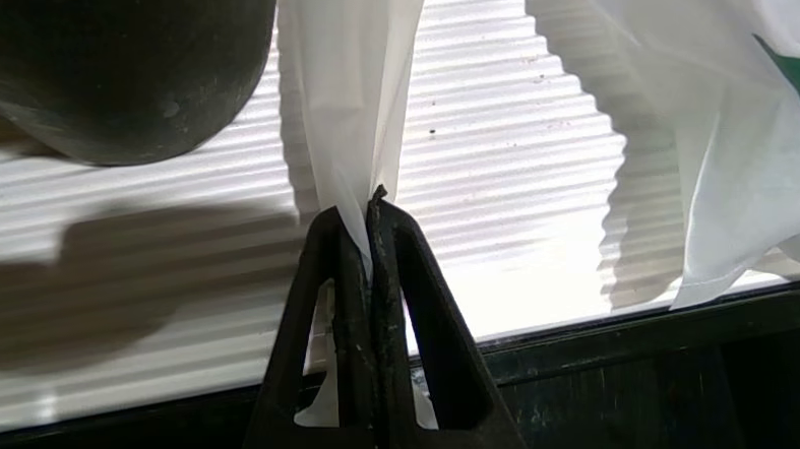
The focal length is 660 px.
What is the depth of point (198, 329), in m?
0.128
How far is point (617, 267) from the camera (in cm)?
13.5
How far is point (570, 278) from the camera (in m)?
0.134
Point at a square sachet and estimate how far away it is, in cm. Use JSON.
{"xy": [753, 106], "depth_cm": 11.2}
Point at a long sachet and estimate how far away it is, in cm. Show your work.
Pixel: (352, 37)
Edge pixels: (279, 68), (409, 81)
Span in the image = sqrt((409 - 279)^2 + (81 - 68)^2) = 131 px
True span ≈ 2.7 cm
Depth = focal length * true span / span in the image = 660 * 2.7 / 131 = 13.6 cm
